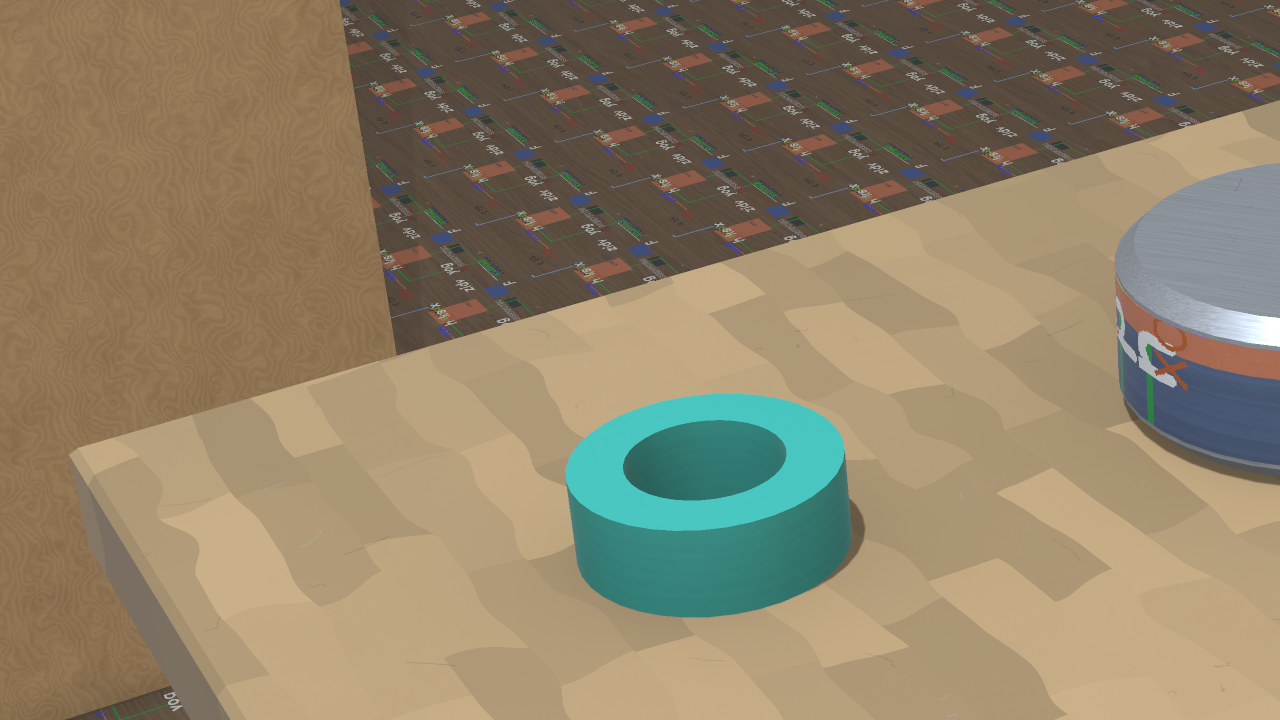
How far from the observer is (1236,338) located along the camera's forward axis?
0.557m

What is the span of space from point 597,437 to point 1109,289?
0.465 ft

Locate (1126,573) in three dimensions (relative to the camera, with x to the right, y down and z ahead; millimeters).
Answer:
(92, 40, 545)

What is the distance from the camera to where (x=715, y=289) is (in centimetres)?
67.5

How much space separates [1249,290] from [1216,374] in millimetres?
18

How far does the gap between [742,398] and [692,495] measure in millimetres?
22

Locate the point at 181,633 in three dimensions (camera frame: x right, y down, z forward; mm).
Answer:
(-90, 53, 565)

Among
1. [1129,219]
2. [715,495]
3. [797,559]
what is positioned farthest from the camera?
[1129,219]

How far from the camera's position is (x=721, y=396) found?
585mm

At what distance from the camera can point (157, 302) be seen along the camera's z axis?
85.30 inches

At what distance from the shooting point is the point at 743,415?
0.577 m

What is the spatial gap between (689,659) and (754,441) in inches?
2.28

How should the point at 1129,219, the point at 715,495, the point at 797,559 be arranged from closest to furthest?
1. the point at 797,559
2. the point at 715,495
3. the point at 1129,219

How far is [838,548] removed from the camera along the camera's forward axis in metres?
0.557

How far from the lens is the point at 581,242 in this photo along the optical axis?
298.5 centimetres

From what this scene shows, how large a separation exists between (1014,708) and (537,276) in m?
2.423

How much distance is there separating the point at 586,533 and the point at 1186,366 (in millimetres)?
123

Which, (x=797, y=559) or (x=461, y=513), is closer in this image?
(x=797, y=559)

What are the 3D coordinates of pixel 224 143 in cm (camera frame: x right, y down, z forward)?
(-30.7, -16.0, 214.1)

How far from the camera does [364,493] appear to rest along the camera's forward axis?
605 millimetres

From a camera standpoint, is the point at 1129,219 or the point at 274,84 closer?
the point at 1129,219

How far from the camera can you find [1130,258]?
0.588 m
